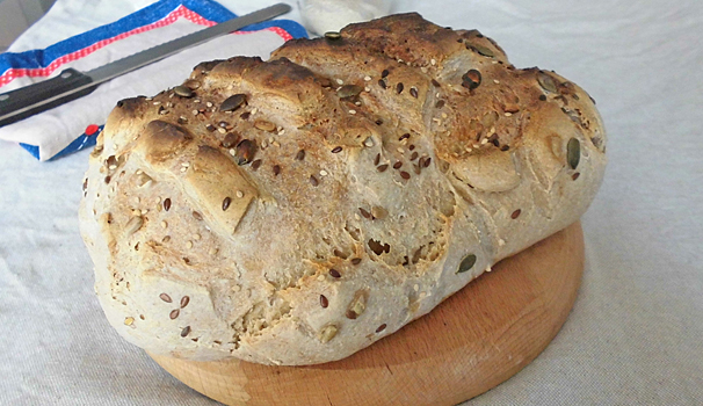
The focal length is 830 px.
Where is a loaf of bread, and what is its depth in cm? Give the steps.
Location: (331, 190)
Edges: (94, 255), (595, 116)
Apparent span = sqrt((595 - 94)^2 + (255 - 116)^2) = 520 px
Real span: about 27.0 cm
Depth = focal length * real span / apparent span = 830 * 27.0 / 520 = 43.1 cm
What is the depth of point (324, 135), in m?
0.429
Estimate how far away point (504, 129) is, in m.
0.467
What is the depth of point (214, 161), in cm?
40.7
